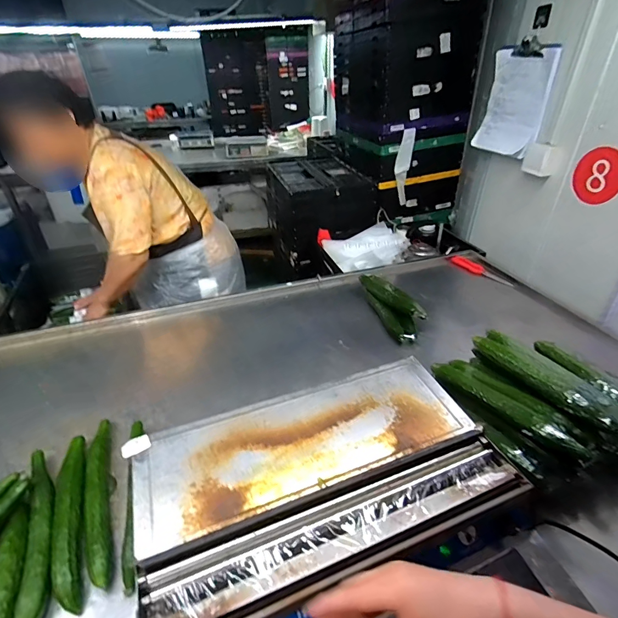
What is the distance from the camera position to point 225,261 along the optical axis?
1309 mm

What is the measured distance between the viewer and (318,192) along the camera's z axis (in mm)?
1548

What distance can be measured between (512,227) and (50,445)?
1.543 meters

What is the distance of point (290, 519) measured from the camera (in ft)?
1.483

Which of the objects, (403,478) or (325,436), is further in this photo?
(325,436)

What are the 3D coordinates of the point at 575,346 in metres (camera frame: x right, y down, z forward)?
(0.698, 0.098, 0.973)

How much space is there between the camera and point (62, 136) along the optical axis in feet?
3.165

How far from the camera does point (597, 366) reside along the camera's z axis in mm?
938

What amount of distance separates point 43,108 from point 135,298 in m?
0.633

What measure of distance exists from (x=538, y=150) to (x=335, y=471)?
1.094 m

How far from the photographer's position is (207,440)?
1.777 ft

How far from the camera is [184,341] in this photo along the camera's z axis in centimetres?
102.4

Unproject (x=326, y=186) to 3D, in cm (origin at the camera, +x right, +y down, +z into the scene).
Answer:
(7.3, -51.9, 157.2)

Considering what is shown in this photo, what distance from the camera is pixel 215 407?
0.819 meters

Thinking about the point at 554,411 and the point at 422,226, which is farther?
the point at 422,226

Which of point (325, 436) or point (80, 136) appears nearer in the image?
point (325, 436)

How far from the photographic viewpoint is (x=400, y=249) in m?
1.474

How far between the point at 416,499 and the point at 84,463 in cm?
57.8

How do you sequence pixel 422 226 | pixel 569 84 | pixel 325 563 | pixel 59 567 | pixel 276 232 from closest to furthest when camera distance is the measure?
pixel 325 563
pixel 59 567
pixel 569 84
pixel 422 226
pixel 276 232

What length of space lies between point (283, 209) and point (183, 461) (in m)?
1.407

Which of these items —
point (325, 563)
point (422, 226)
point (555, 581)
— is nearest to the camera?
point (325, 563)

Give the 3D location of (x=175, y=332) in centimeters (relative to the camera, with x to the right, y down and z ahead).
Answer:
(-37.7, 6.6, 105.3)

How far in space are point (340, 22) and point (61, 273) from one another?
63.51 inches
